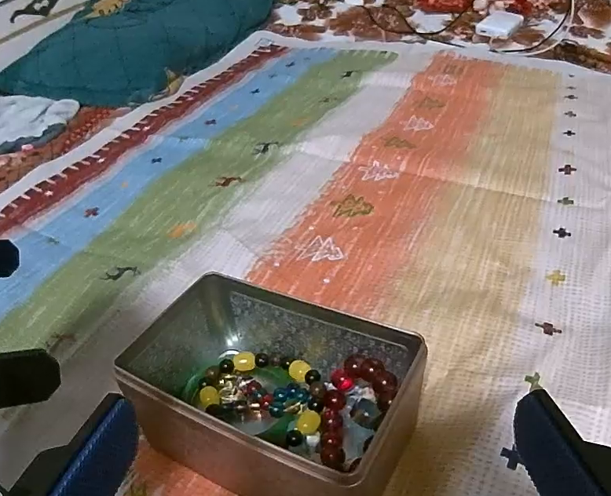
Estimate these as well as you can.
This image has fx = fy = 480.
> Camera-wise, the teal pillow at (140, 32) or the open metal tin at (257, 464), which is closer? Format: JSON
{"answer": "open metal tin"}
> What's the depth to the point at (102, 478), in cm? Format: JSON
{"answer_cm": 8.7}
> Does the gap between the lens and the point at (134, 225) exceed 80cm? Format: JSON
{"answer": false}
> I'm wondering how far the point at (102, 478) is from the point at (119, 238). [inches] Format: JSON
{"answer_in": 15.6}
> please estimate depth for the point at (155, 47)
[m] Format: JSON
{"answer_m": 0.796}
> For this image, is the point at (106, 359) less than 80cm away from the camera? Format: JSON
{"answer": true}
